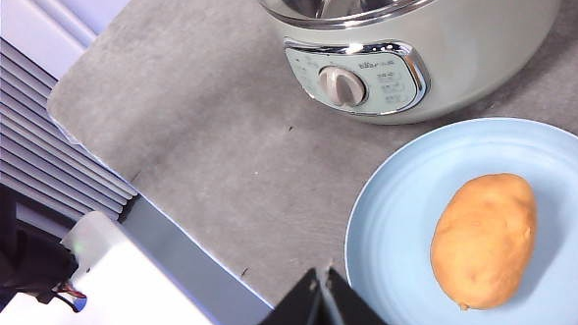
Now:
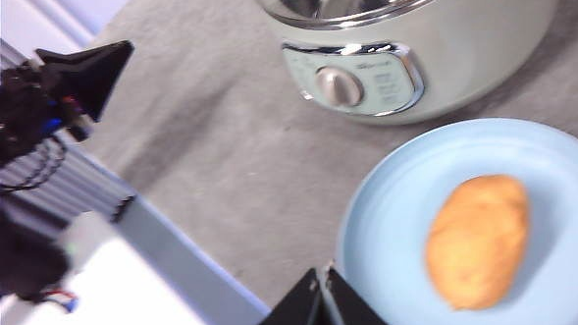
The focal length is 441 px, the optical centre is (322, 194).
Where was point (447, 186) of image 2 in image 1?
[452, 184]
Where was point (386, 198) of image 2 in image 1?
[390, 197]
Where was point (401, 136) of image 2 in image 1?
[405, 136]
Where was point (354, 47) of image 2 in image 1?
[357, 47]
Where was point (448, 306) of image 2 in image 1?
[456, 305]
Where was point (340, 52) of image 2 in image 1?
[342, 52]
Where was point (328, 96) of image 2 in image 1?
[331, 96]
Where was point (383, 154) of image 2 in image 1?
[387, 153]
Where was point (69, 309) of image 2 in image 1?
[77, 308]
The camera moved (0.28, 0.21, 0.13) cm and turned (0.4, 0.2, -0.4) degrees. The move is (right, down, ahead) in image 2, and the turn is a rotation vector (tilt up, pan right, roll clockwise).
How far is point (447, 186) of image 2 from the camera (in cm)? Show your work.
In image 1: (452, 184)
Lens distortion: small
Without the rotation = (452, 184) rotated by (-0.4, -0.2, 0.4) degrees = (450, 188)
Disparity in x = 450 - 447 = 3 px, too small to triangulate
Estimated depth: about 35.9 cm
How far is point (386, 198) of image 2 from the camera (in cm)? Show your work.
In image 1: (390, 197)
Lens distortion: small
Without the rotation = (390, 197) rotated by (-0.4, -0.2, 0.4) degrees = (388, 201)
Disparity in y = 201 - 198 = 3 px, too small to triangulate
Estimated depth: about 37.0 cm
